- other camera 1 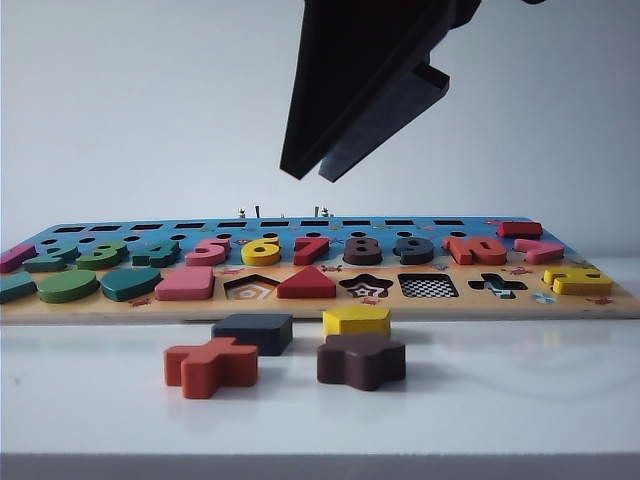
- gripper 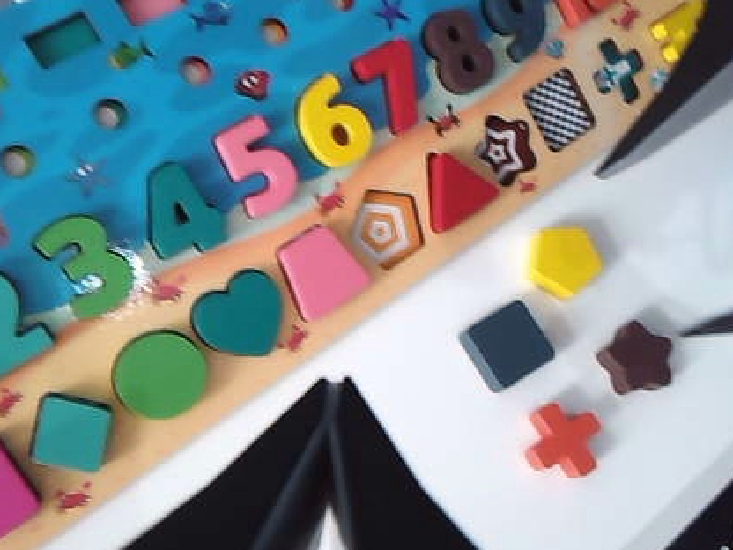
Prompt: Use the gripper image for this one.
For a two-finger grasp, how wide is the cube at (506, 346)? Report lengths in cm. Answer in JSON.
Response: {"answer_cm": 3.5}

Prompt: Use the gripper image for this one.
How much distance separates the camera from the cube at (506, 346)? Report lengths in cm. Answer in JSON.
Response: {"answer_cm": 35.7}

